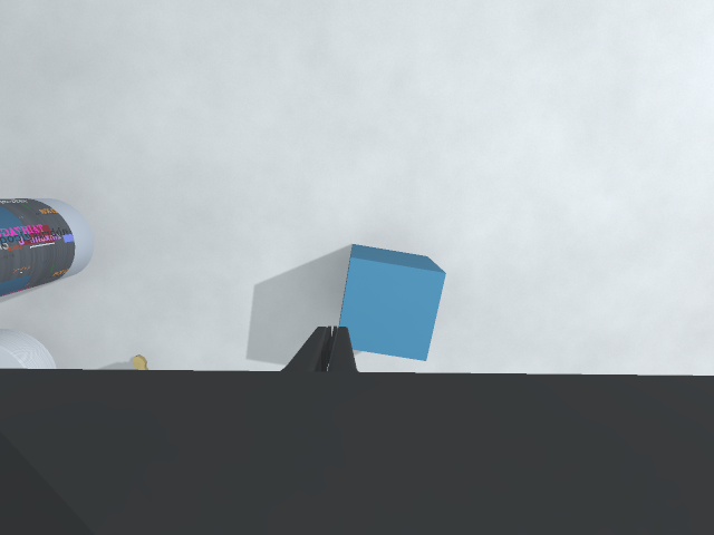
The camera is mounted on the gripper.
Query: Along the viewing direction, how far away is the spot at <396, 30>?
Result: 19.3 cm
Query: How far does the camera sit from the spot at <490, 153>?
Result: 20.6 cm
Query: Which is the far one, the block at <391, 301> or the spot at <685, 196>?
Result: The spot at <685, 196>
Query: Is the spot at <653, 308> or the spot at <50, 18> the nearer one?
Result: The spot at <50, 18>
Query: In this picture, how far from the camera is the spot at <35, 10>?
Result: 19.2 cm
